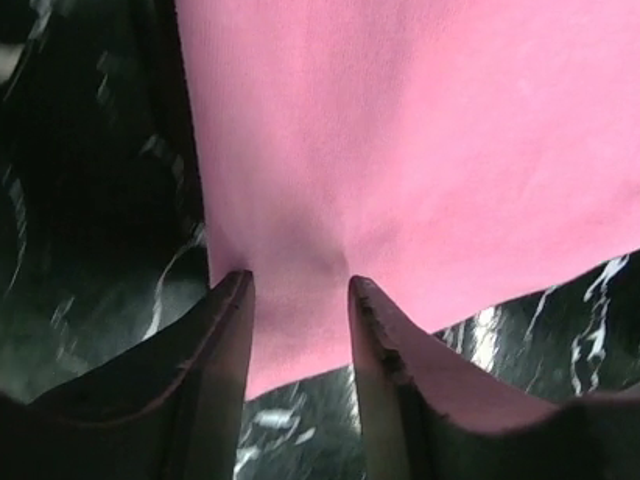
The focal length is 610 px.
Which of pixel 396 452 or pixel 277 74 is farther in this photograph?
pixel 277 74

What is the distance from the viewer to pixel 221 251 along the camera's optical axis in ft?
0.48

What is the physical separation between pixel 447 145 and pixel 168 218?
7.5cm

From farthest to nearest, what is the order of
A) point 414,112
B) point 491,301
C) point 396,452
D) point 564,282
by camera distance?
1. point 564,282
2. point 491,301
3. point 414,112
4. point 396,452

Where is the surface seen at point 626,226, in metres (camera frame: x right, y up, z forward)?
(0.107, 0.005, 0.214)

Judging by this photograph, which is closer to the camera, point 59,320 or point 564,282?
point 59,320

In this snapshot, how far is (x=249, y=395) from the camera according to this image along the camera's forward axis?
0.555 feet

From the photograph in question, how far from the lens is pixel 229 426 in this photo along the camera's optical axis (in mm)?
134

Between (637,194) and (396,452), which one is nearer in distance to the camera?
(396,452)

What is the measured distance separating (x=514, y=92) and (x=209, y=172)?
0.09 metres

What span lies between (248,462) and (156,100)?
118 mm

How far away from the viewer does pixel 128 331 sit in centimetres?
14.7

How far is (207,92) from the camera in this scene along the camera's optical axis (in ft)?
0.41

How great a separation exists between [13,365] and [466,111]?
0.13m

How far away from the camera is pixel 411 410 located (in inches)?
3.21

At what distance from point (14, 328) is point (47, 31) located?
6.5 centimetres

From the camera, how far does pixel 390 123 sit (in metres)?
0.15

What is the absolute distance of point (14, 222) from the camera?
121 mm

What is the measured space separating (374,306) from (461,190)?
0.06m

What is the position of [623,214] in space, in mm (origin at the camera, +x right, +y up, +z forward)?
(104, 9, 209)

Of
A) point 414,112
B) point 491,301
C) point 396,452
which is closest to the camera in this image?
point 396,452

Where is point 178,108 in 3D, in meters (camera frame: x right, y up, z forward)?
(-0.030, 0.028, 0.127)

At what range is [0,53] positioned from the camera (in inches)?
4.17
